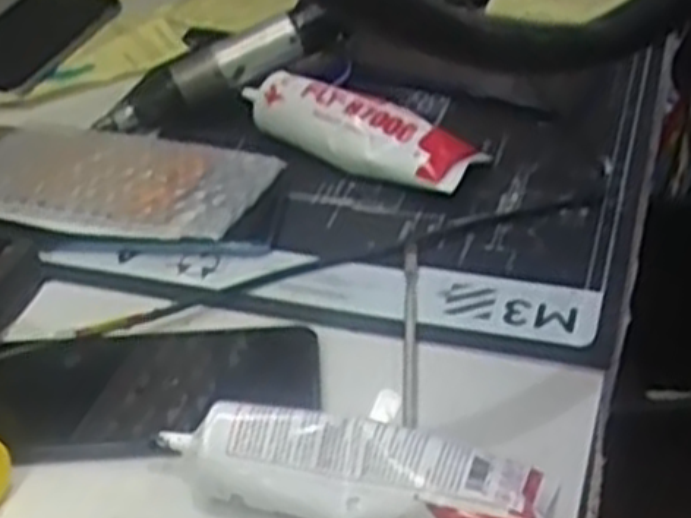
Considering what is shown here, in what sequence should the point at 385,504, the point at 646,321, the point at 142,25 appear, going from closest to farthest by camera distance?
1. the point at 385,504
2. the point at 142,25
3. the point at 646,321

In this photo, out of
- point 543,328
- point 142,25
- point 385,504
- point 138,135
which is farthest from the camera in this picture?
point 142,25

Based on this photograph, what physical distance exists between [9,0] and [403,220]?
1.446ft

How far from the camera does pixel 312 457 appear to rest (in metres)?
0.418

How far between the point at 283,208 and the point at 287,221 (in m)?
0.011

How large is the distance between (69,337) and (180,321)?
0.177ft

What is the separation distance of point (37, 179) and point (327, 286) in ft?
0.611

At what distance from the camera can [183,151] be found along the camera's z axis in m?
0.626

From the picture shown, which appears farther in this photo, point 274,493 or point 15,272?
point 15,272

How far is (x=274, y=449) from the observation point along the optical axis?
41.9cm

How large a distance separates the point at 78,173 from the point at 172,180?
58 mm

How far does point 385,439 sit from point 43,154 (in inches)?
12.58

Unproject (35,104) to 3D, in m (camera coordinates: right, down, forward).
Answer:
(-0.212, -0.106, 0.736)

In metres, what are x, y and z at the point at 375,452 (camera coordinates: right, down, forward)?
(0.012, 0.076, 0.420)

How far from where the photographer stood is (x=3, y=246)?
0.556m

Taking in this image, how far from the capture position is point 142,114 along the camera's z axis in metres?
0.683

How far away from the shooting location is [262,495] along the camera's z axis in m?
0.420

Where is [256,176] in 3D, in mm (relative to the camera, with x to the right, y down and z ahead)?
(-50, -47, 610)

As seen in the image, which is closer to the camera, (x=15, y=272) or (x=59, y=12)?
(x=15, y=272)

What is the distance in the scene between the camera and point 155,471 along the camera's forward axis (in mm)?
452

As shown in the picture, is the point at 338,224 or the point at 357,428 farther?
the point at 338,224

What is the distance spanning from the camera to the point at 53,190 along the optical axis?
1.969 ft

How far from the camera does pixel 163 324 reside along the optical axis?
0.526 m
